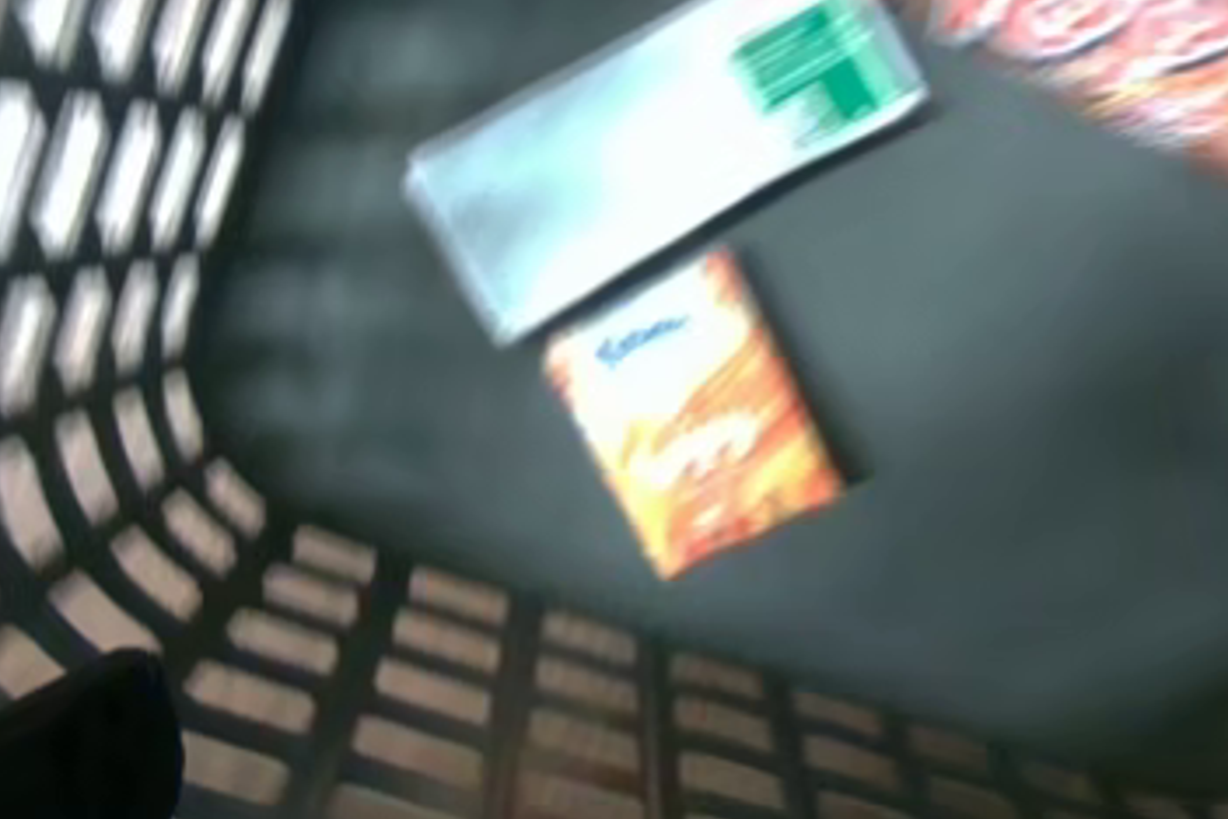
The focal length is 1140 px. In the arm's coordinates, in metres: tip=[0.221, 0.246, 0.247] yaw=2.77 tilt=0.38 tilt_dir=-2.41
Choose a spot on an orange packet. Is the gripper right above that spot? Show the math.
Orange packet: pixel (673, 379)
Where the gripper would land: (574, 348)
Offset right in the picture ≈ 0.026 m
Offset up in the picture ≈ -0.008 m
Picture right, in the arm's axes = (cos(yaw), sin(yaw)) = (cos(2.77), sin(2.77)) = (-0.932, 0.363)
Picture up, in the arm's axes = (-sin(yaw), cos(yaw)) = (-0.363, -0.932)
Move = offset right · picture right + offset up · picture up = 0.026 · (-0.932, 0.363) + (-0.008) · (-0.363, -0.932) = (-0.021, 0.017) m
New position = tip + move = (0.221, 0.246) + (-0.021, 0.017) = (0.200, 0.263) m
Distance to move = √((-0.021)² + 0.017²) = 0.027 m
Lined up (within 0.02 m)? 0.027 ≥ 0.02, so no
